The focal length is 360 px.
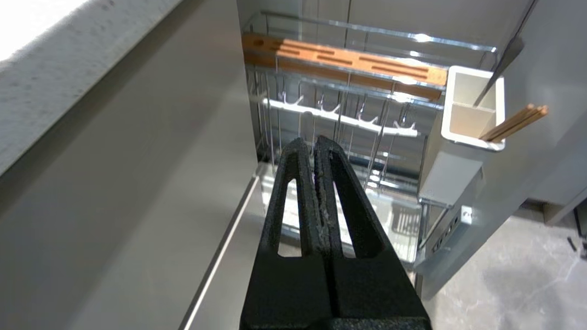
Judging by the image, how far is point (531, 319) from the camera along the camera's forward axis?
89.5 cm

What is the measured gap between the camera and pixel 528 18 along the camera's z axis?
25.40 inches

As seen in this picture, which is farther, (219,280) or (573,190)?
(573,190)

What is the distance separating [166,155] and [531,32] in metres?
0.570

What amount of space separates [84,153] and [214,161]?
219 mm

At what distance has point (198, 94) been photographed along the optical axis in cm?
36.2

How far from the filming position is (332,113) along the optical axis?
0.612 metres

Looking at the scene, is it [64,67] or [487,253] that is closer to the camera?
[64,67]

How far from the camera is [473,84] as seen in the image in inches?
22.31

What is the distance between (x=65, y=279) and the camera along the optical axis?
0.235 m

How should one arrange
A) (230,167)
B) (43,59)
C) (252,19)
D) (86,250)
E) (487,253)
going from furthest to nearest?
(487,253), (252,19), (230,167), (86,250), (43,59)

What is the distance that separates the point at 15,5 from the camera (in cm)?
17.0

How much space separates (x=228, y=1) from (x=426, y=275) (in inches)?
27.91

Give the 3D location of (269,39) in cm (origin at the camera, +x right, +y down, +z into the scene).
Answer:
(-4.5, -22.5, 63.6)

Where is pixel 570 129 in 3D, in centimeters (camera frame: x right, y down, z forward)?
(29.0, -3.7, 38.8)

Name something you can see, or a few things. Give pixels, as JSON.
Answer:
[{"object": "thin metal handle", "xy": [499, 71]}]

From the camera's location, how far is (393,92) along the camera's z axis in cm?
59.4

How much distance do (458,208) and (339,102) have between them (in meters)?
0.294
